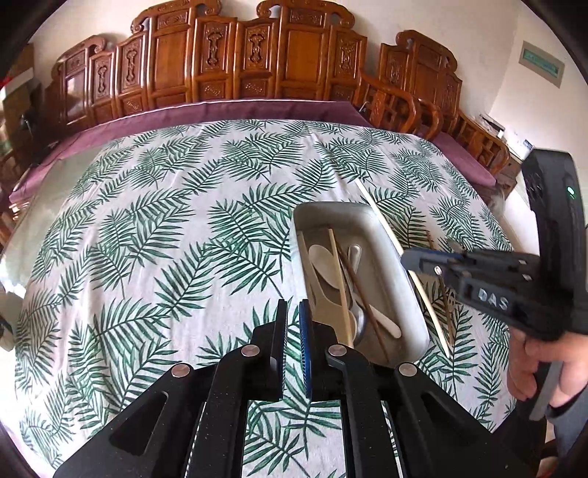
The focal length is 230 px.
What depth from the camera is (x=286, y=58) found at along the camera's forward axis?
84.8cm

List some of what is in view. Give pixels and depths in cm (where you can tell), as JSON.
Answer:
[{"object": "slim white utensil", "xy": [384, 324], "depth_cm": 24.0}, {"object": "metal tray", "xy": [397, 265]}, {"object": "metal spoon", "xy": [358, 324], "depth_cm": 24.1}, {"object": "pale chopstick", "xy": [340, 279], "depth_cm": 26.5}, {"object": "dark brown chopstick", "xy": [363, 297], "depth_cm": 25.8}, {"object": "fern-print tablecloth", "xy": [154, 228], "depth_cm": 28.9}]

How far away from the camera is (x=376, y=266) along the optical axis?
294 millimetres

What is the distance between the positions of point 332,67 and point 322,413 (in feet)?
4.454

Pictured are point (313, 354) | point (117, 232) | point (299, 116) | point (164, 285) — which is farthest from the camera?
point (299, 116)

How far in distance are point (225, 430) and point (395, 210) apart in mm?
407

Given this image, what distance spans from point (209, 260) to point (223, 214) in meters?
0.078

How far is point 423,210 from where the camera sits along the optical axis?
393mm

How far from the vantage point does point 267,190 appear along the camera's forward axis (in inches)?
14.28

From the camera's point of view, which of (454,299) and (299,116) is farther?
(299,116)

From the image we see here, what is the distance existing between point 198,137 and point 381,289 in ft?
1.626

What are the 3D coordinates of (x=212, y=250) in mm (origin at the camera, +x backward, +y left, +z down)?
(-283, 106, 0)

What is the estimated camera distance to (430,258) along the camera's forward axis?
156mm

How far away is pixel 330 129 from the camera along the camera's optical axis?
54.6cm

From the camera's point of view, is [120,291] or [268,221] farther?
[268,221]

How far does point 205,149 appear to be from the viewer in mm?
425

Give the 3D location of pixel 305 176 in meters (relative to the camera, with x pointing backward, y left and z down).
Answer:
(-0.398, -0.022, -0.134)

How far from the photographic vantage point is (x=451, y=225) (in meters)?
0.383
